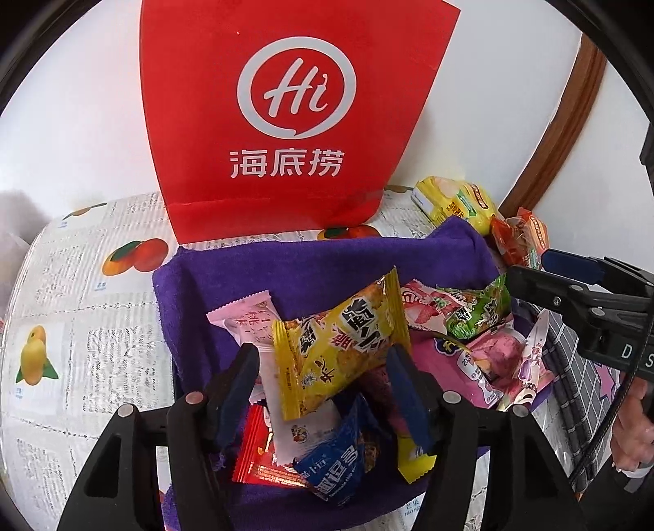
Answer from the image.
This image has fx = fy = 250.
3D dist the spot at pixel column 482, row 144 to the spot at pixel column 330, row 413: 486 millimeters.
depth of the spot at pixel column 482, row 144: 341 millimeters.
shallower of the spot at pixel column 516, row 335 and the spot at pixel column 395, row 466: The spot at pixel column 395, row 466.
